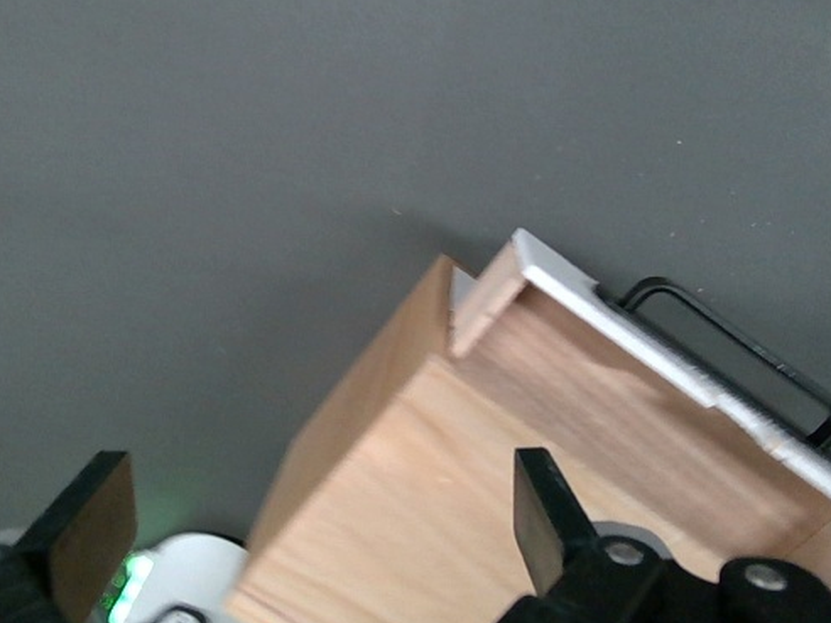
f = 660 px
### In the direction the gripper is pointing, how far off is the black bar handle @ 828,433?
approximately 24.7 cm

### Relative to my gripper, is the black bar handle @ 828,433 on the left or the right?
right

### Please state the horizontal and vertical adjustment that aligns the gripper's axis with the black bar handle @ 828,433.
right: 30.7 cm / down: 8.0 cm

